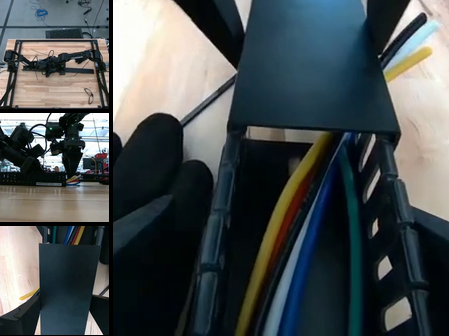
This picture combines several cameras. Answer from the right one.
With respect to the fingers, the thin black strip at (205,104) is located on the left.
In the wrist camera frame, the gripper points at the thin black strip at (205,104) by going up.
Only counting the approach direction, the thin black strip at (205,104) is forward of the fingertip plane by 7.5 cm.
